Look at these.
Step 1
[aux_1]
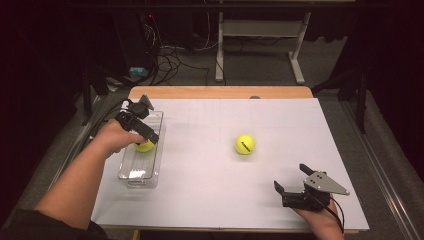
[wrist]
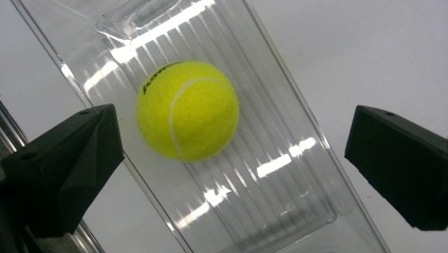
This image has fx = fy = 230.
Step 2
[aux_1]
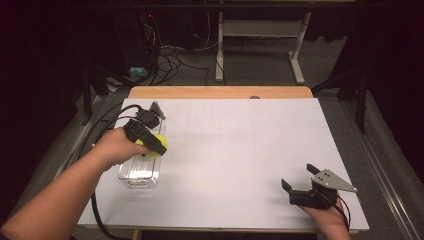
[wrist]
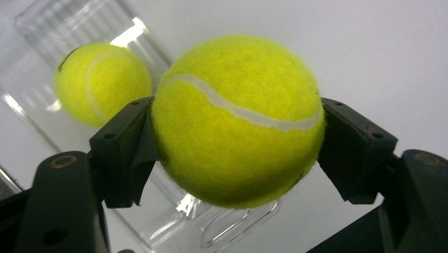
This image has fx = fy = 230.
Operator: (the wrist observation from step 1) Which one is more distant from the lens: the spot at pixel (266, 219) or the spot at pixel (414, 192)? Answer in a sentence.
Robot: Depth comparison of the spot at pixel (266, 219) and the spot at pixel (414, 192): the farther is the spot at pixel (266, 219).
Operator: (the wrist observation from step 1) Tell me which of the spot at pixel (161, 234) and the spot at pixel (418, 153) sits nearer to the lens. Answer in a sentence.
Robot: Out of the spot at pixel (161, 234) and the spot at pixel (418, 153), closest to the camera is the spot at pixel (418, 153).
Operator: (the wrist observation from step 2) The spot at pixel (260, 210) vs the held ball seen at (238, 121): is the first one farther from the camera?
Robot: Yes
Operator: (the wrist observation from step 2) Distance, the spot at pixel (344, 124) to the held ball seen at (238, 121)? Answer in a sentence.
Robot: The spot at pixel (344, 124) and the held ball seen at (238, 121) sit about 1.7 inches from each other.
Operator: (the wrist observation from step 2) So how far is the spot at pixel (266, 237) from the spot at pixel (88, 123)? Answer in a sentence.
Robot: The spot at pixel (266, 237) and the spot at pixel (88, 123) are 8.2 inches apart.
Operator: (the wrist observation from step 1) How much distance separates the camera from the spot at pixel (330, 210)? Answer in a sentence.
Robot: The spot at pixel (330, 210) appears at a camera distance of 8.0 inches.
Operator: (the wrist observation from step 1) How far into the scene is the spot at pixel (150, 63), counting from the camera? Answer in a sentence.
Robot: The z-distance from the camera to the spot at pixel (150, 63) is 7.4 inches.
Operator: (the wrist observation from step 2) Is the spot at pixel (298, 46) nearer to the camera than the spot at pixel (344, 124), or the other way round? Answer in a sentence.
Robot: The nearer to the camera, of the spot at pixel (344, 124) and the spot at pixel (298, 46), is the spot at pixel (344, 124).
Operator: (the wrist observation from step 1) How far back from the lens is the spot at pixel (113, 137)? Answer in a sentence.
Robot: The depth of the spot at pixel (113, 137) is 3.3 inches.
